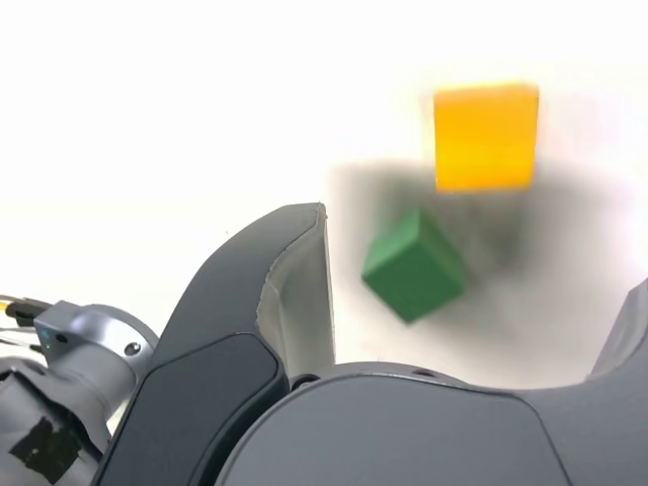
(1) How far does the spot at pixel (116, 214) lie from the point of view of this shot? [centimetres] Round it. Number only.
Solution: 29
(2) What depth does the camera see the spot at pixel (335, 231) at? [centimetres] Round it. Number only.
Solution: 25
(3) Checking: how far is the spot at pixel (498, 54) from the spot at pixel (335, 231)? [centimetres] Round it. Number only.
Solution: 13
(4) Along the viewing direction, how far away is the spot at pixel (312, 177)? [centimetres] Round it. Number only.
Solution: 24
